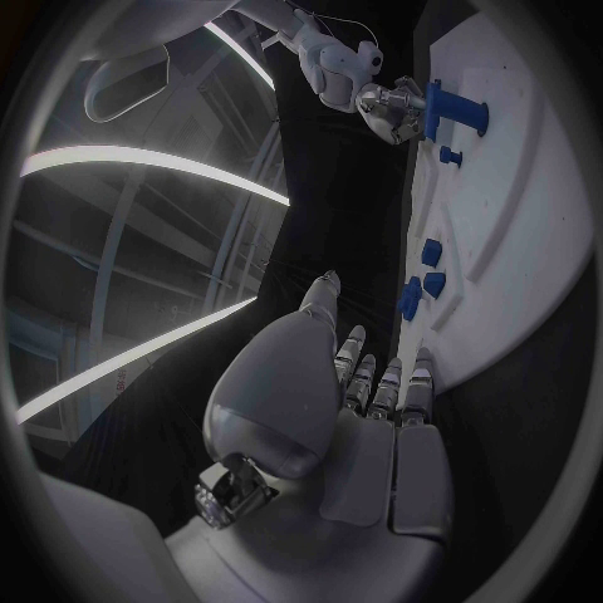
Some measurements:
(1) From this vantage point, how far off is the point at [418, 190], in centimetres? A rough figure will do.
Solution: around 23 centimetres
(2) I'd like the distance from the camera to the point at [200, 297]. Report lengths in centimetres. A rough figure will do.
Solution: around 220 centimetres
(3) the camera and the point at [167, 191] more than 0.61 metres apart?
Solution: yes
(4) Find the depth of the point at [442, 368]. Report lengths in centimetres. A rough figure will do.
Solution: around 10 centimetres
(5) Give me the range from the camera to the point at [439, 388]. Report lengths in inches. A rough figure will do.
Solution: around 4 inches
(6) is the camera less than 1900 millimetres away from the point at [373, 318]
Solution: yes
